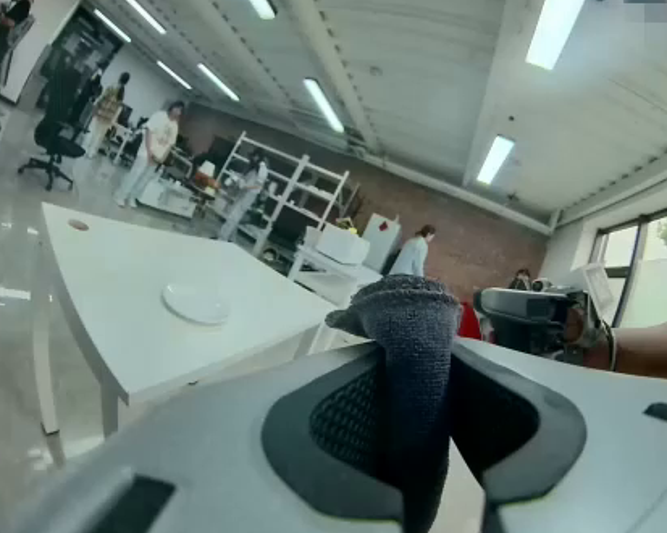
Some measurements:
- depth reading for the plate at column 196, row 306: 2.0 ft.
- depth reading for the spot at pixel column 627, row 205: 4.8 ft.
- depth reading for the spot at pixel column 338, row 207: 16.5 ft.
- depth reading for the spot at pixel column 604, row 57: 2.0 ft.
- depth reading for the spot at pixel column 301, row 183: 16.3 ft.
- depth reading for the spot at pixel column 570, row 112: 4.2 ft.
- d(the plate at column 196, row 306, the spot at pixel column 301, row 183): 15.5 ft.
- the spot at pixel column 519, row 86 distance from lens: 4.7 ft.
